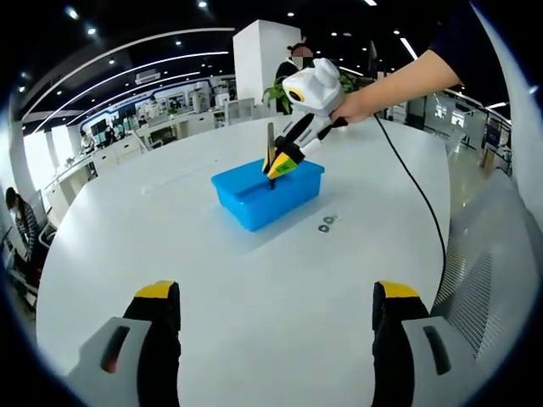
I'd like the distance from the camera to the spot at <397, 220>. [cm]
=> The spot at <397, 220> sits about 24.9 centimeters away.
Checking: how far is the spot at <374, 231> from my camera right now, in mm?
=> Roughly 236 millimeters.
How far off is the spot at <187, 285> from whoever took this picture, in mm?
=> Maybe 179 millimeters.
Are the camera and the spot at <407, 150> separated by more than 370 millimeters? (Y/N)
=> Y
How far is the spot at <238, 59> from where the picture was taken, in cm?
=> It's about 277.1 centimeters away.
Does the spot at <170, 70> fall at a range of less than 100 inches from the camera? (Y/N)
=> N
